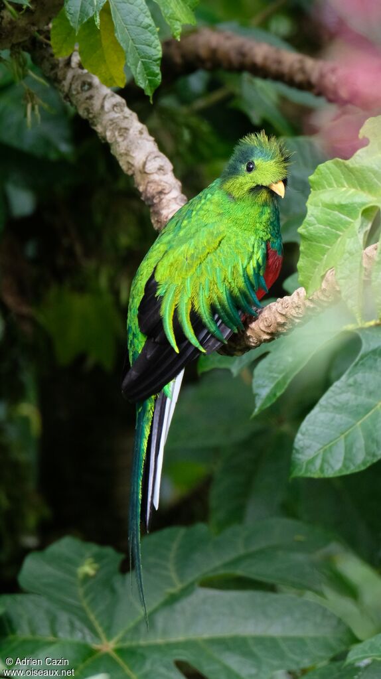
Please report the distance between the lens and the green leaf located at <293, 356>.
Estimated at 109.0 cm.
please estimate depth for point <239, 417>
Roughly 148.6 cm from the viewpoint.
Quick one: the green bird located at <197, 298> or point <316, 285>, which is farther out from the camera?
The green bird located at <197, 298> is more distant.
